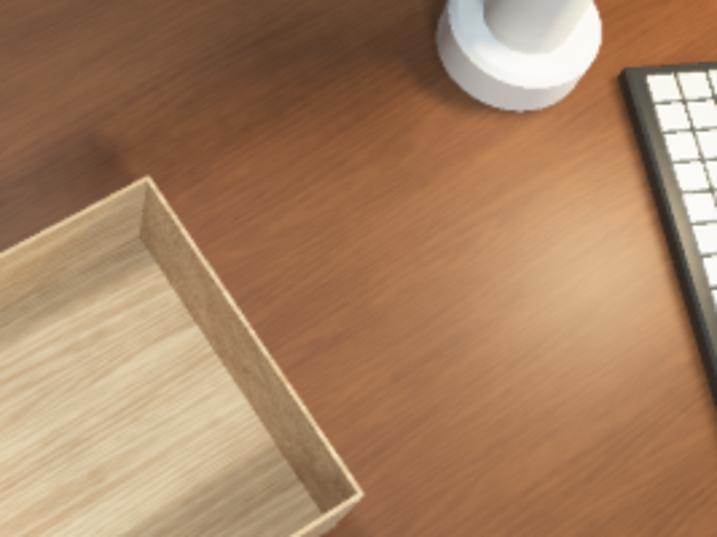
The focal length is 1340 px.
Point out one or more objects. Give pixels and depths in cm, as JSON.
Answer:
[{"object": "bin", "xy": [20, 484], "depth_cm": 65.4}]

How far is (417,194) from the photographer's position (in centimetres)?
76.5

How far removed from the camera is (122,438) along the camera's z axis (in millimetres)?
674

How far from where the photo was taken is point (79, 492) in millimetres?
659

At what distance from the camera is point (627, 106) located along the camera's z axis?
0.813m

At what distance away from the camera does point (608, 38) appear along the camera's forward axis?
32.76 inches

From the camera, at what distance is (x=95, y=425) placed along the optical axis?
26.50 inches

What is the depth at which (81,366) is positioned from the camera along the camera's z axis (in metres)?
0.683
